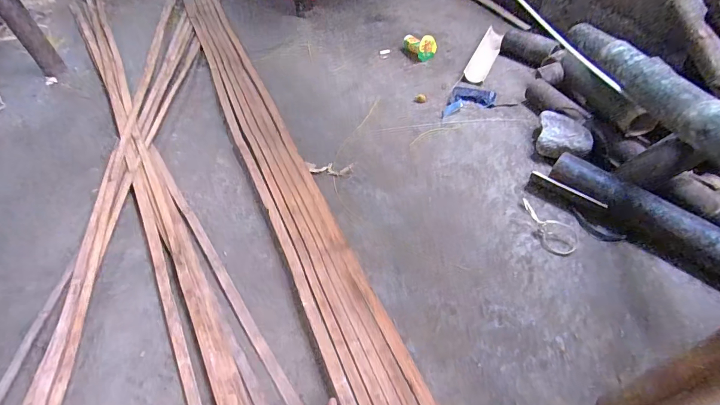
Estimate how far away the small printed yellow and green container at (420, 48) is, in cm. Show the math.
Edges: (403, 47), (437, 47)
Physical span ≈ 10.9 cm
Span in pixels = 437 - 403 = 34 px
Focal length ≈ 370 px
Distance from the camera = focal length × physical span / span in pixels = 370 × 10.9 / 34 = 118.6 cm
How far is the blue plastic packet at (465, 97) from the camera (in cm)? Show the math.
Edges: (445, 105), (496, 94)
Physical span ≈ 14.3 cm
Span in pixels = √((496 - 445)² + (105 - 94)²) = 52 px
Distance from the camera = focal length × physical span / span in pixels = 370 × 14.3 / 52 = 101.8 cm
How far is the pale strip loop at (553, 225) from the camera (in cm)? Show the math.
Edges: (522, 205), (577, 239)
Physical span ≈ 13.4 cm
Span in pixels = √((577 - 522)² + (239 - 205)²) = 65 px
Distance from the camera = focal length × physical span / span in pixels = 370 × 13.4 / 65 = 76.3 cm
